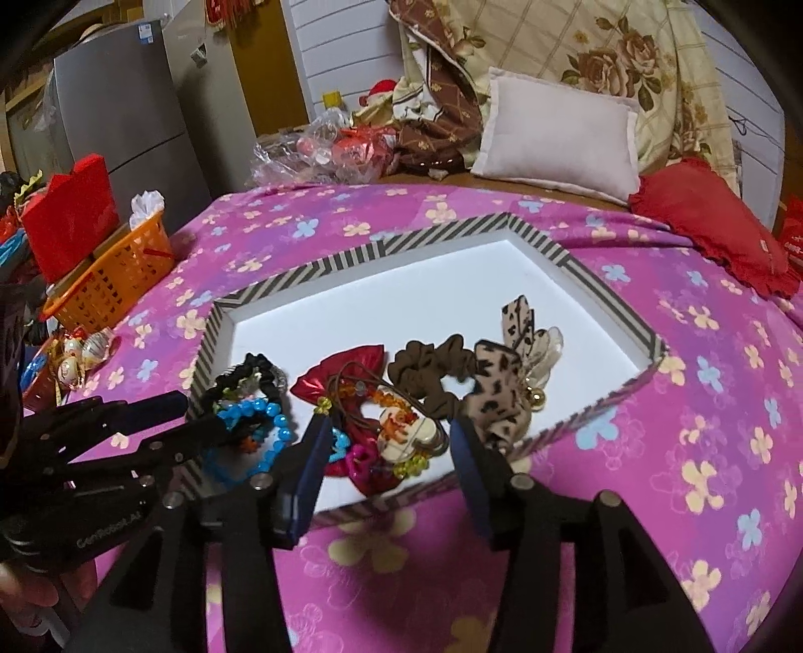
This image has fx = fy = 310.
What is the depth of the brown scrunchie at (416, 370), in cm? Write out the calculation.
Actual size: about 4.7 cm
Edge pixels: (414, 397), (463, 343)
Size in the image = sqrt((463 - 414)^2 + (397 - 343)^2) = 73 px
Depth = focal length * actual size / size in the image = 310 * 4.7 / 73 = 20.0 cm
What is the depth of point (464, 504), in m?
0.150
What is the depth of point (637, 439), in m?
0.146
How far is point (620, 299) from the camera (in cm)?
18.4
